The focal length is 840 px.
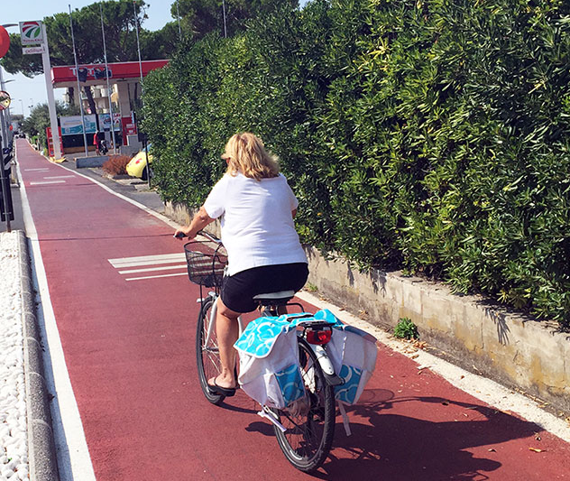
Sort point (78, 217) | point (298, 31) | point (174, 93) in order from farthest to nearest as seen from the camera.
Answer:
1. point (78, 217)
2. point (174, 93)
3. point (298, 31)

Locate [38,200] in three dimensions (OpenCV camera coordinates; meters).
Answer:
(-7.43, -1.19, 25.50)

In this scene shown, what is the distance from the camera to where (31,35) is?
60.5m

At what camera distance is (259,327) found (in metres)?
4.71

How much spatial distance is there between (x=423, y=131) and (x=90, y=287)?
216 inches

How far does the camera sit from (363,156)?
8.10m

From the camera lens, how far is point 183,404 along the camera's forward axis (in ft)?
19.7

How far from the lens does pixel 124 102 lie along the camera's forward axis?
246 ft

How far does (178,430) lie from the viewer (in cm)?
547

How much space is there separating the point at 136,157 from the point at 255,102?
23375mm

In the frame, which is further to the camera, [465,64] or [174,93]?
[174,93]

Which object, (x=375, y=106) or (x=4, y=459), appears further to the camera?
(x=375, y=106)

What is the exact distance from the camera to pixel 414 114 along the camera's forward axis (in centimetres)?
694

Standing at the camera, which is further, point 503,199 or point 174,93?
point 174,93

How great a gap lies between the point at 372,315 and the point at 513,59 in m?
3.38

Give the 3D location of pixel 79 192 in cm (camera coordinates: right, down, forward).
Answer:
(-683, -158, 2817)

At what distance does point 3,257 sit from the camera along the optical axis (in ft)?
43.7

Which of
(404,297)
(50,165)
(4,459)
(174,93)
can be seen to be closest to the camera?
(4,459)

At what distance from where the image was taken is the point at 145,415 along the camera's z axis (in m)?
5.81

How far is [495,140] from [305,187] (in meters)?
3.78

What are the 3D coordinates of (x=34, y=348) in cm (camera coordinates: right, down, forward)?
(-221, 95, 740)

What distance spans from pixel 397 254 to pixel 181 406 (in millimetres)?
2937

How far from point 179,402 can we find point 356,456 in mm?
1652
